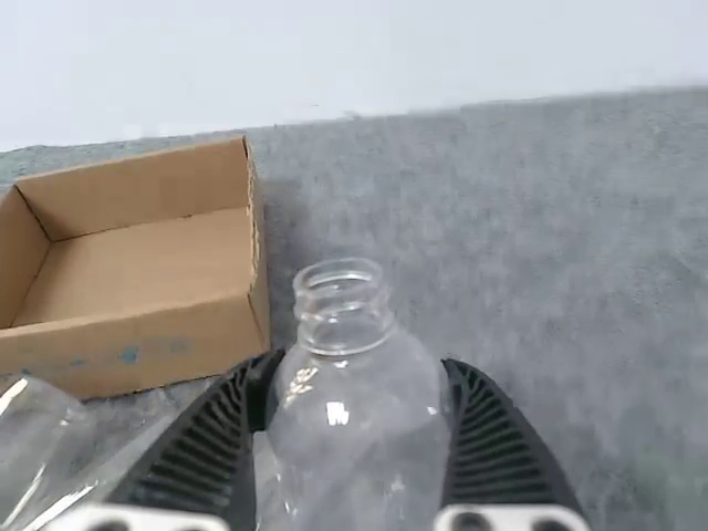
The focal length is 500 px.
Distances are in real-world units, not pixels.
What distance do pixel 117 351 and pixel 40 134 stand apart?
1.120 ft

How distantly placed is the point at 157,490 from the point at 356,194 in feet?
0.982

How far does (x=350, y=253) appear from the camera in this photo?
0.313 meters

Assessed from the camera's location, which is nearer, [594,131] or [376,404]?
[376,404]

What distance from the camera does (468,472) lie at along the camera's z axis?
8.8 cm

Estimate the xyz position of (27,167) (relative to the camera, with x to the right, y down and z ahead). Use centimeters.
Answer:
(-30.2, -8.8, 44.7)

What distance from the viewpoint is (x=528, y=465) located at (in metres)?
0.085

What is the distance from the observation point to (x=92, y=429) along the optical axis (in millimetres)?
229

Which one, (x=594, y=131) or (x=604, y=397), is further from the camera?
(x=594, y=131)

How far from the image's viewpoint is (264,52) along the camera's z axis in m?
0.421

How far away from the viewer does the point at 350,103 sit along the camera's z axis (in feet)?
1.475

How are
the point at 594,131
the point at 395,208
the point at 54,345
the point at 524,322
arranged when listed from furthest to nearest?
the point at 594,131, the point at 395,208, the point at 524,322, the point at 54,345

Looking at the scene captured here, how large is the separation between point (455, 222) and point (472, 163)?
74 mm

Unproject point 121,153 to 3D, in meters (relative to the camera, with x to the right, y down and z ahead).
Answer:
(-0.220, -0.102, 0.451)

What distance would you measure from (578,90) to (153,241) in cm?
37.6

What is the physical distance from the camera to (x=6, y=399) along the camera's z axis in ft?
0.697

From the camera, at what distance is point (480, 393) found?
108mm

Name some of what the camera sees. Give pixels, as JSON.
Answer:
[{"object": "clear bottle", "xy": [345, 333]}]
